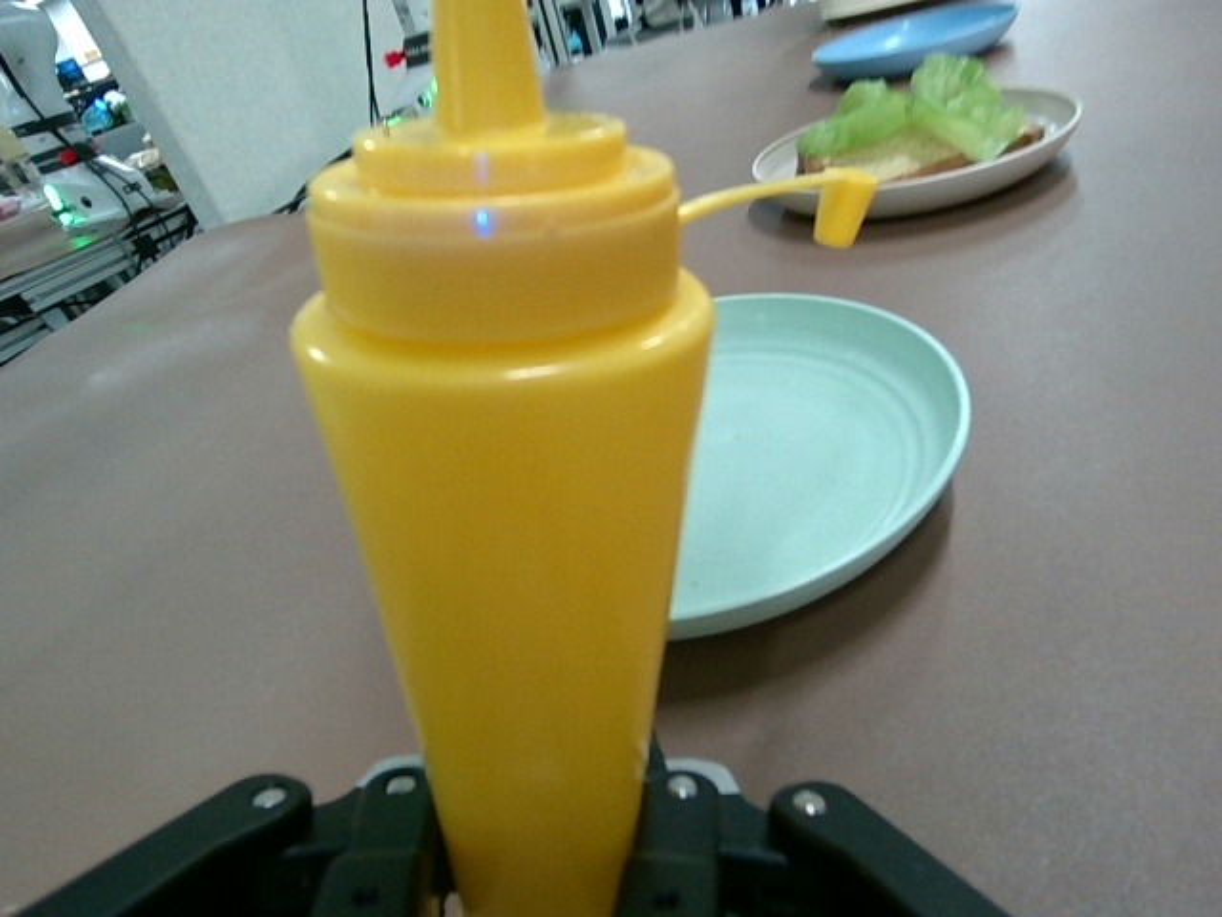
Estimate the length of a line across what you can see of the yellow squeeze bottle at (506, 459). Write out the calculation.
Actual span ≈ 3.9 cm
Opposite edges: (323, 437), (683, 481)
Span in the image = √((683 − 323)² + (481 − 437)²) = 363 px
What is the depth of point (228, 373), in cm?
52.1
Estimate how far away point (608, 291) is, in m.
0.069
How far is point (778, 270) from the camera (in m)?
0.418
